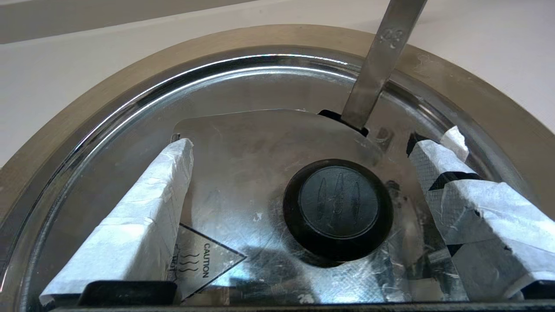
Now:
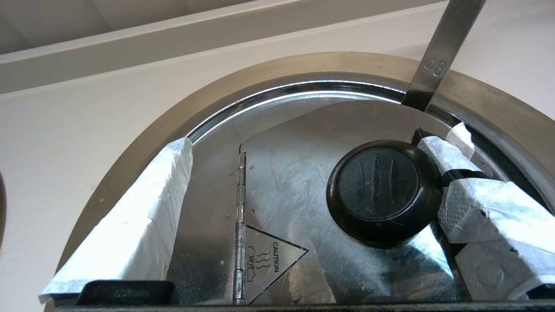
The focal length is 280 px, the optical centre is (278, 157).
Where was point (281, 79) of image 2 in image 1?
[229, 52]
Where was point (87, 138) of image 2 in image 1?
[1, 114]
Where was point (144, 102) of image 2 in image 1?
[75, 75]
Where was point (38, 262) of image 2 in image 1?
out of view
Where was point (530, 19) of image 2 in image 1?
out of view
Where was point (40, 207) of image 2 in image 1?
out of view
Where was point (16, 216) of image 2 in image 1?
out of view
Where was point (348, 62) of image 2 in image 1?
[305, 36]
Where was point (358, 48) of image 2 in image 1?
[318, 21]
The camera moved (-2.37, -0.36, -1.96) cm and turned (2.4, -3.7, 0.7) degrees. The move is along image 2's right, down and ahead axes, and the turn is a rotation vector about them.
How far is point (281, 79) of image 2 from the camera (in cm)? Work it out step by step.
Match in image 1: (229, 52)
Lens distortion: small
Corrected for the turn = (229, 52) rotated by (-2.4, 3.7, -0.7) degrees = (247, 67)
Disparity in x = 247 - 281 = -34 px
Pixels from centre = 247 - 278 = -31 px
Depth = (focal length · move right - pixels from centre · move ahead) / disparity = (280 · (-2.37) - (-31) · (-1.96)) / (-34) = (-663.6 - 60.76) / (-34) = -724.36 / (-34) = 21.3 cm
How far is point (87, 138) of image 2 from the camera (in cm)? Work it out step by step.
Match in image 1: (1, 114)
Lens distortion: small
Corrected for the turn = (1, 114) rotated by (-2.4, 3.7, -0.7) degrees = (36, 131)
Disparity in x = 36 - 87 = -51 px
Pixels from centre = 36 - 278 = -242 px
Depth = (focal length · move right - pixels from centre · move ahead) / disparity = (280 · (-2.37) - (-242) · (-1.96)) / (-51) = (-663.6 - 474.32) / (-51) = -1137.92 / (-51) = 22.3 cm
